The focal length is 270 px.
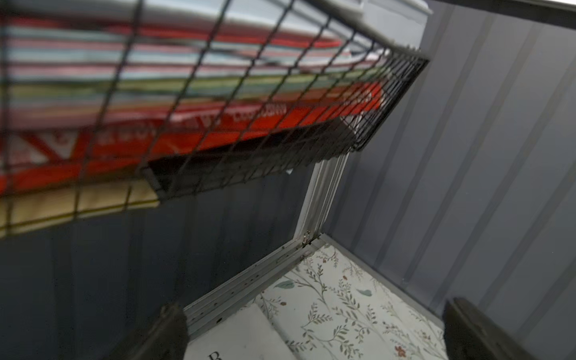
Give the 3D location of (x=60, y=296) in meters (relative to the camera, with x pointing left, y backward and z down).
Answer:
(0.204, -0.272, 0.097)

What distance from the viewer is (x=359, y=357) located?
0.356 metres

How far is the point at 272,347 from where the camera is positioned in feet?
0.963

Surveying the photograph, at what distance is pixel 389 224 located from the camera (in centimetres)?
49.7

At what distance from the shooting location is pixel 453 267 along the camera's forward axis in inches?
17.24

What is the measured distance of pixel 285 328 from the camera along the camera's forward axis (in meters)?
0.366

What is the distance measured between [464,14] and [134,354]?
488 mm

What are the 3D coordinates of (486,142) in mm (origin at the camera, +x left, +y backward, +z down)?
(-296, -370, -52)

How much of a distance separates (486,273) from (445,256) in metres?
0.060

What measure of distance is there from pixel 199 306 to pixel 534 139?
0.518m

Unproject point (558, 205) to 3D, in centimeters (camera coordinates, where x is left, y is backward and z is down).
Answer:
(-36.6, -33.3, 3.2)

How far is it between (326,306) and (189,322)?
0.623 feet

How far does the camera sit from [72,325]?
0.962 feet

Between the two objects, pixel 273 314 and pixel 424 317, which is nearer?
pixel 273 314

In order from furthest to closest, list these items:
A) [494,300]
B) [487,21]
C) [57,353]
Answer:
[494,300]
[487,21]
[57,353]

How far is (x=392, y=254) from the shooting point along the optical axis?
50.5 centimetres

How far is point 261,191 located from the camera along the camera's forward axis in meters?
0.434

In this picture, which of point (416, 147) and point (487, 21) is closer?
point (487, 21)

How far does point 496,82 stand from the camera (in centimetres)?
34.7

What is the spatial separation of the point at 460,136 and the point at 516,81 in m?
0.098

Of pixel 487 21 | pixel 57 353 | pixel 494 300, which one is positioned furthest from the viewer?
pixel 494 300

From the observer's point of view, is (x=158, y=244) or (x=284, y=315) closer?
(x=158, y=244)

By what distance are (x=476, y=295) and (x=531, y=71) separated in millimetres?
328
